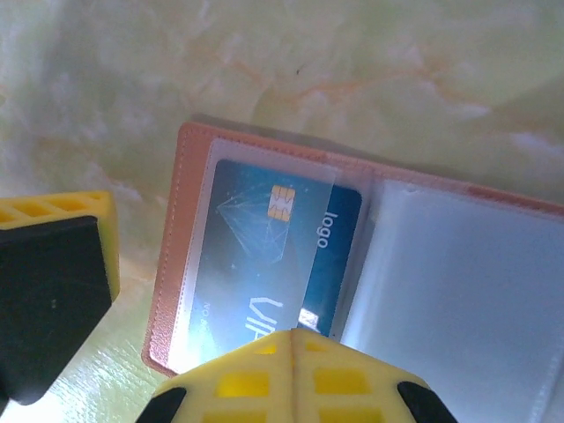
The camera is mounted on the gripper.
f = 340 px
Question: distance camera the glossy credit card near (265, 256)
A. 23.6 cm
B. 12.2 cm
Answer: B.

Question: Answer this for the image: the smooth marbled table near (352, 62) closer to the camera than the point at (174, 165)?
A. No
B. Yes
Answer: B.

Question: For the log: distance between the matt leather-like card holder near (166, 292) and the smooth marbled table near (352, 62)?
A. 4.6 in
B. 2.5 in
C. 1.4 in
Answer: A.

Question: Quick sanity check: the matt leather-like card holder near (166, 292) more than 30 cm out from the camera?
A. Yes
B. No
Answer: B.

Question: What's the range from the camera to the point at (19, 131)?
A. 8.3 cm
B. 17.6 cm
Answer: B.

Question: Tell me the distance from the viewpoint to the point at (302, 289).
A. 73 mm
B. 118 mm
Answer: B.

